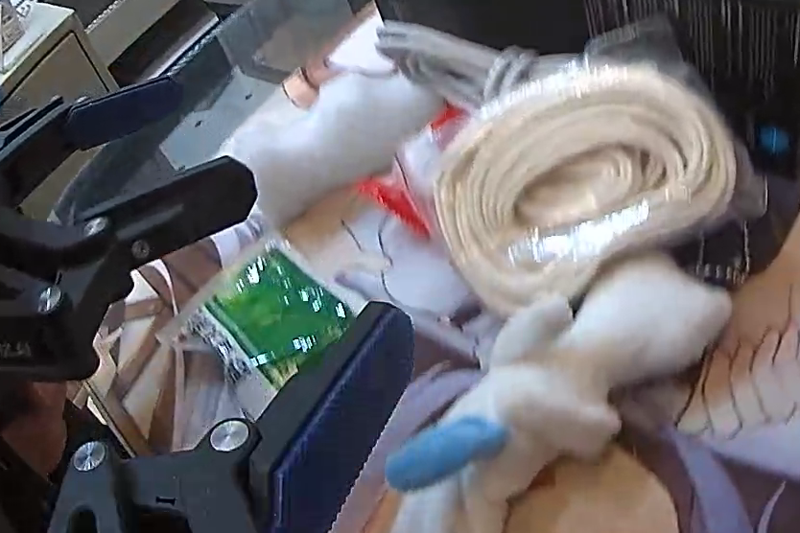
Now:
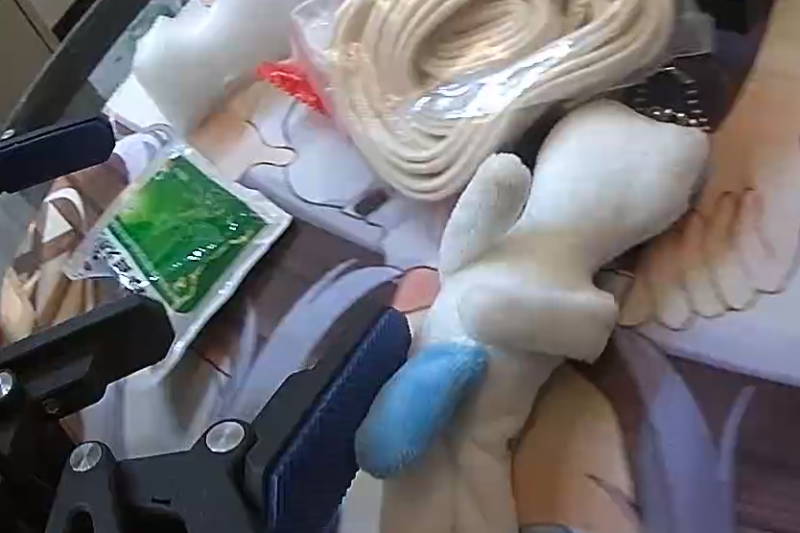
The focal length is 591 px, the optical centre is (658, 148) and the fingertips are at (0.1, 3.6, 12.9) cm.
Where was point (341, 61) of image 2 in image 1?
[448, 197]
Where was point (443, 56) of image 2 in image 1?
[541, 202]
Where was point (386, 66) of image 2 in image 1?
[489, 206]
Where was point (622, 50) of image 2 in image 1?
[692, 208]
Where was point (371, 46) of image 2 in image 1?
[476, 188]
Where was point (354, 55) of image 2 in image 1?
[460, 193]
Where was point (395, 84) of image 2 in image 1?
[497, 222]
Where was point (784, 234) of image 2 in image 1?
out of view
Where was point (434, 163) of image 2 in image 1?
[529, 291]
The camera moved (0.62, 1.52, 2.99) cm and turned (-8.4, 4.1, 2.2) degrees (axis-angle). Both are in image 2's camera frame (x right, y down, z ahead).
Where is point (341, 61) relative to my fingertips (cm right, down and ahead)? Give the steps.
Match in image 1: (448, 197)
Lens distortion: too large to triangulate
Depth ≈ 13.4 cm
Right of the camera ≈ -8.1 cm
Down from the camera ≈ -2.2 cm
Offset = (right, down, depth) - fingertips = (-8.1, -2.2, 13.4) - (0.1, 3.6, 12.9) = (-8.2, -5.8, 0.5) cm
Would the fingertips close on that exact spot? no
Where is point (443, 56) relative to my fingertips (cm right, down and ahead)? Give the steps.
Match in image 1: (541, 202)
Lens distortion: too large to triangulate
Depth ≈ 13.5 cm
Right of the camera ≈ -5.2 cm
Down from the camera ≈ -2.2 cm
Offset = (right, down, depth) - fingertips = (-5.2, -2.2, 13.5) - (0.1, 3.6, 12.9) = (-5.3, -5.8, 0.6) cm
Would the fingertips close on that exact spot? no
